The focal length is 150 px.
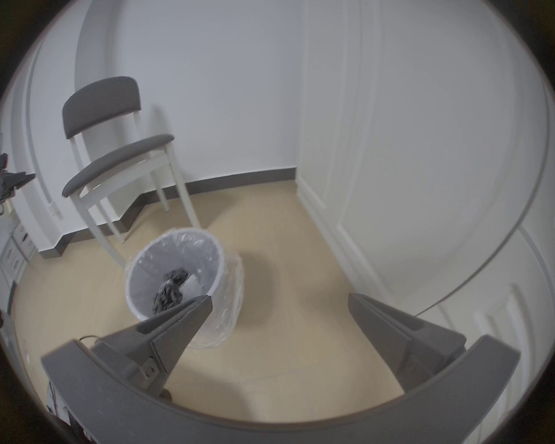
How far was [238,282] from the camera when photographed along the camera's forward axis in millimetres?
293

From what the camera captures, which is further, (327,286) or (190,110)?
(190,110)

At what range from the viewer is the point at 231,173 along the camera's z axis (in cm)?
92.6

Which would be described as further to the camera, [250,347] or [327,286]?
[327,286]

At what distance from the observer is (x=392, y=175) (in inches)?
10.00

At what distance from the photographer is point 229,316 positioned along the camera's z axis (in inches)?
9.10

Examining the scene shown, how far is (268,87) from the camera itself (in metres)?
0.641

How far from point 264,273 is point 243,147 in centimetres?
72.9

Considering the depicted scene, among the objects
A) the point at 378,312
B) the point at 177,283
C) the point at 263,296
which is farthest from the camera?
the point at 263,296

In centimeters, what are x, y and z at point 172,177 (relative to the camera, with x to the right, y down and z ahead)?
(-68.6, -29.6, 83.1)

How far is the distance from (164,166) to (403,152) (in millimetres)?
1125

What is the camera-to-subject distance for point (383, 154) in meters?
0.262

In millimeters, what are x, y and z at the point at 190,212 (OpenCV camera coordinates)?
(-364, -46, 577)

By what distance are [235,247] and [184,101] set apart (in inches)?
32.15

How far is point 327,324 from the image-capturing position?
38.2 cm

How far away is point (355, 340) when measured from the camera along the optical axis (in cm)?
33.6

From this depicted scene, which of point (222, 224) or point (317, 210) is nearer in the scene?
point (317, 210)

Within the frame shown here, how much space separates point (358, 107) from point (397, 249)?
0.346m

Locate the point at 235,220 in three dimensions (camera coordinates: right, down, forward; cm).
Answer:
(-20.9, -0.9, 73.6)

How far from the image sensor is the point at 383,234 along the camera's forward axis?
0.998 feet

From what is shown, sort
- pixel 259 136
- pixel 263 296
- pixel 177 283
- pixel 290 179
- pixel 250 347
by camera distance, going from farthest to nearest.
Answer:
1. pixel 290 179
2. pixel 259 136
3. pixel 263 296
4. pixel 250 347
5. pixel 177 283

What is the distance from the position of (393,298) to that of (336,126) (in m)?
0.494

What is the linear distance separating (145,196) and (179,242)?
879 millimetres
